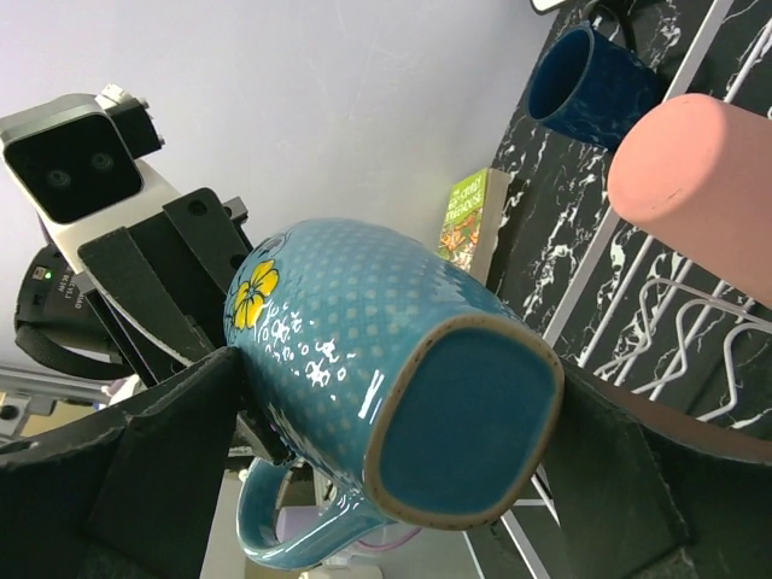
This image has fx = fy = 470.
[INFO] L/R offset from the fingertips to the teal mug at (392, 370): Right 0.002 m.
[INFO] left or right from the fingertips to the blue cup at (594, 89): Right.
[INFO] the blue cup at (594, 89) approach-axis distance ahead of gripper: 0.315 m.
